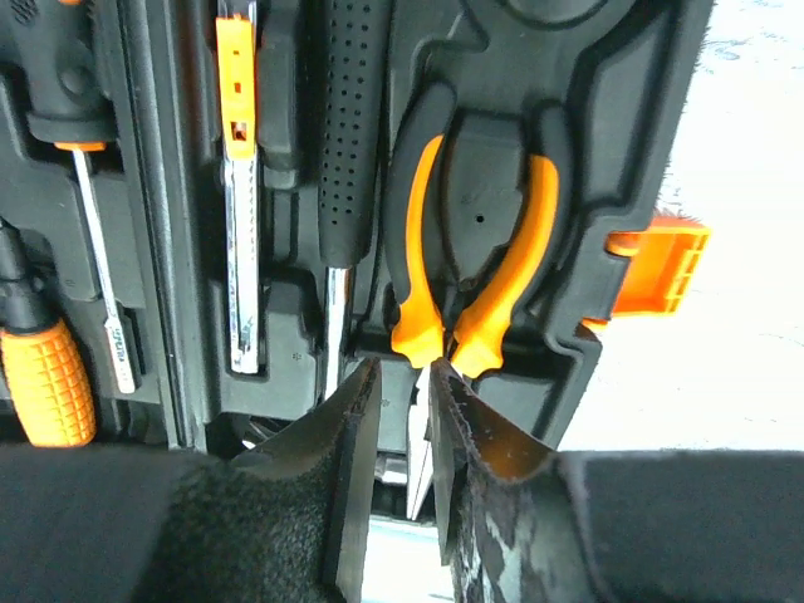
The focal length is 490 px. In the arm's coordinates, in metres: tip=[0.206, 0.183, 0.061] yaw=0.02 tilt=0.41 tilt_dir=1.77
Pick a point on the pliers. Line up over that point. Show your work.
Pliers: at (417, 336)
Where the gripper would land: (411, 324)
Error right in the image ≈ 0.003 m
Error up in the image ≈ -0.004 m
Image right, in the arm's axes = (cos(yaw), sin(yaw)) = (cos(0.02), sin(0.02)) = (1.000, 0.020)
Image up, in the arm's axes = (-sin(yaw), cos(yaw)) = (-0.020, 1.000)
Move = error right × image right + error up × image up = 0.003 × (1.000, 0.020) + (-0.004) × (-0.020, 1.000) = (0.003, -0.004) m
New position = tip + move = (0.206, 0.183) + (0.003, -0.004) = (0.209, 0.179) m
Length of the move = √(0.003² + (-0.004)²) = 0.005 m
Lined up to begin with (within 0.02 m)? 0.005 < 0.02, so yes
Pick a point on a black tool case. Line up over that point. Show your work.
Black tool case: at (612, 63)
Where the gripper would land: (411, 324)
Error right in the image ≈ 0.057 m
Error up in the image ≈ 0.083 m
Image right, in the arm's axes = (cos(yaw), sin(yaw)) = (cos(0.02), sin(0.02)) = (1.000, 0.020)
Image up, in the arm's axes = (-sin(yaw), cos(yaw)) = (-0.020, 1.000)
Move = error right × image right + error up × image up = 0.057 × (1.000, 0.020) + 0.083 × (-0.020, 1.000) = (0.055, 0.084) m
New position = tip + move = (0.206, 0.183) + (0.055, 0.084) = (0.261, 0.267) m
Length of the move = √(0.055² + 0.084²) = 0.100 m
Lined up to begin with (within 0.02 m)? 0.100 ≥ 0.02, so no
